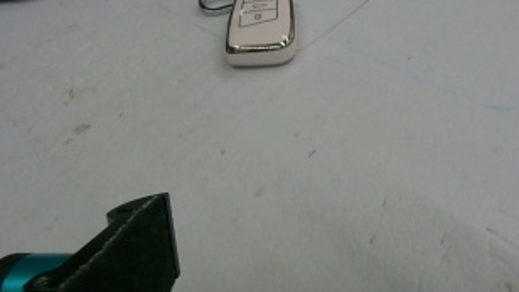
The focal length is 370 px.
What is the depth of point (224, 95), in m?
0.203
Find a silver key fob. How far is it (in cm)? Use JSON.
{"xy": [260, 27], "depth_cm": 20.9}
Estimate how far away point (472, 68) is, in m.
0.204
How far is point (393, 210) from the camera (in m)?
0.158
